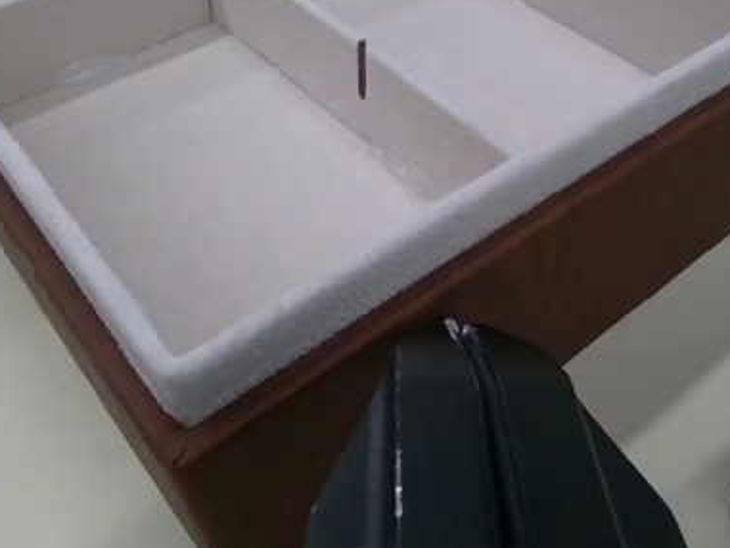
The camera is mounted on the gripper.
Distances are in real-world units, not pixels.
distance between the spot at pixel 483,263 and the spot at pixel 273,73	14 cm
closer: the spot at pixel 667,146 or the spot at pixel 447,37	the spot at pixel 667,146
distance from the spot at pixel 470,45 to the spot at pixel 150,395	18 cm
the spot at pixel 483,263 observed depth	10 cm
